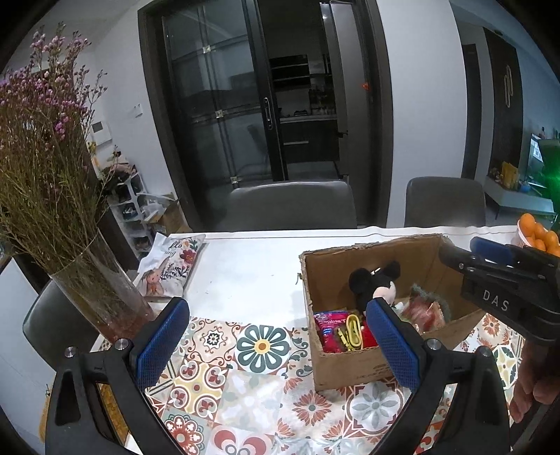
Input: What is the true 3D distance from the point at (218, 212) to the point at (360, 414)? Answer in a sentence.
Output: The point at (360, 414) lies at a distance from the point at (218, 212) of about 1.757 metres.
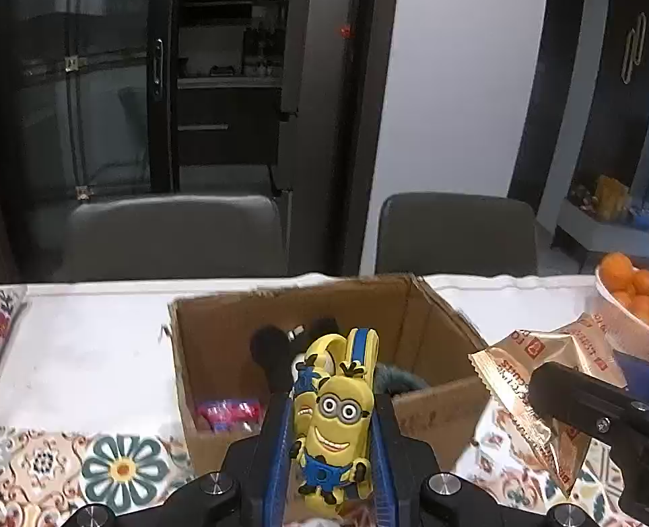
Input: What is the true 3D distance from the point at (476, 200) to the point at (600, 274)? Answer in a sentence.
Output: The point at (600, 274) lies at a distance from the point at (476, 200) of about 0.283 metres.
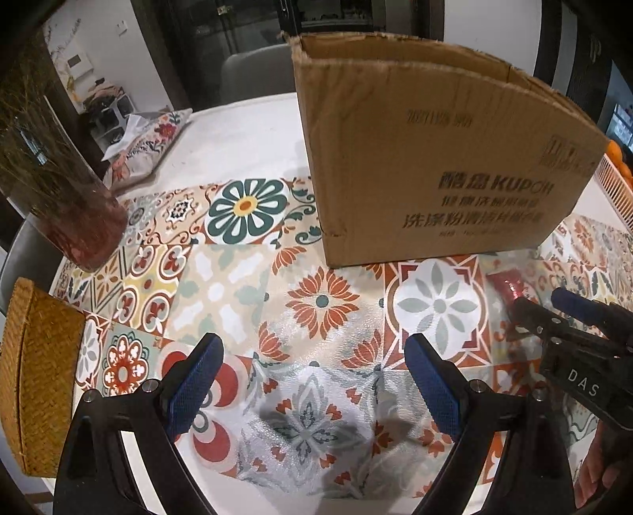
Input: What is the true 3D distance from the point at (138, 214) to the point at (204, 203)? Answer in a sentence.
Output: The point at (204, 203) lies at a distance from the point at (138, 214) of about 0.126 metres.
